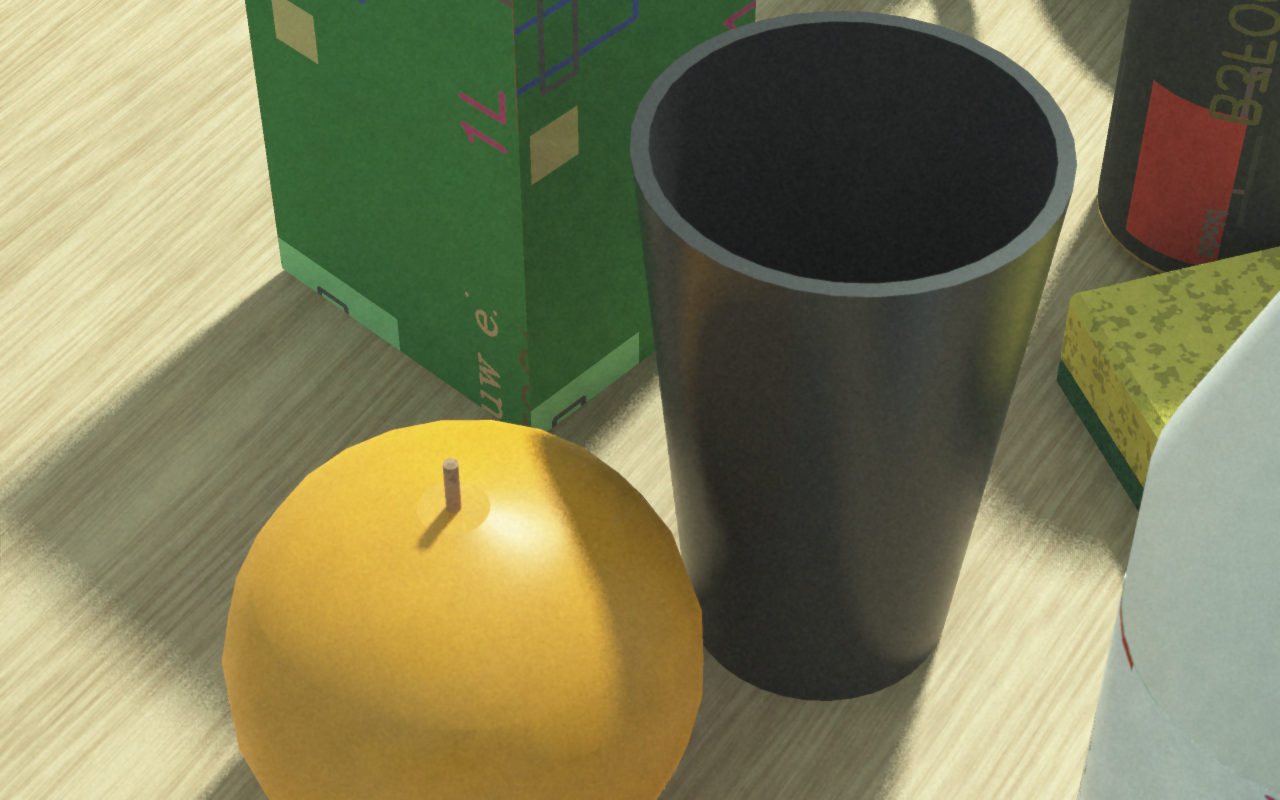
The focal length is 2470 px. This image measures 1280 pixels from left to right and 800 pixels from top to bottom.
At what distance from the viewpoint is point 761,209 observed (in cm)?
44.4

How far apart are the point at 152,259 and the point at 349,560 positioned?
0.178 m

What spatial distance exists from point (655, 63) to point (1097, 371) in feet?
0.361

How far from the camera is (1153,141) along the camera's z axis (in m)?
0.520

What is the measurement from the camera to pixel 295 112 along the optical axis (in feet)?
1.651

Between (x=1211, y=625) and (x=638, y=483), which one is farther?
(x=638, y=483)

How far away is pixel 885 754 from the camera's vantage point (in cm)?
45.4

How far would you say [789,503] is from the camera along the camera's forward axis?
0.416 m

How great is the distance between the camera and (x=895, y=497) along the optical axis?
1.362 feet

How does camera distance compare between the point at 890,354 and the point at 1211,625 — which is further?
the point at 890,354

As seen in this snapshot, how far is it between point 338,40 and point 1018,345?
15.2cm

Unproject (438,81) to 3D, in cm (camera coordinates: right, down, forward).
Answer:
(-3.7, -5.9, 45.9)

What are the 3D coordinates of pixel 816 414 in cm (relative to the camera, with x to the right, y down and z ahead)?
(2.8, 0.2, 39.7)

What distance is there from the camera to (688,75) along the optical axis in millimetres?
414

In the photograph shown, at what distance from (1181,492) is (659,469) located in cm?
21.0

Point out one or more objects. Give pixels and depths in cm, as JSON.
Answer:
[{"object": "cup", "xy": [835, 381], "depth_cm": 39.0}]

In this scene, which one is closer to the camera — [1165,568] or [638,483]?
[1165,568]

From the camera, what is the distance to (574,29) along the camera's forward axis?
17.57 inches
